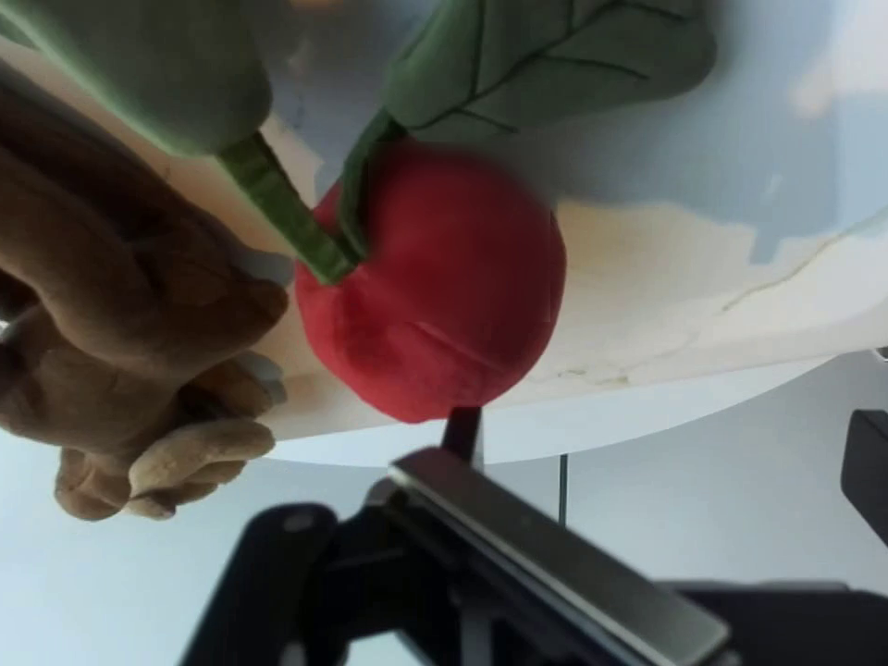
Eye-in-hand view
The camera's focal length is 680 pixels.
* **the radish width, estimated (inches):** 2.1
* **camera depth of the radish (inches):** 6.5
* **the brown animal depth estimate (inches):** 7.4
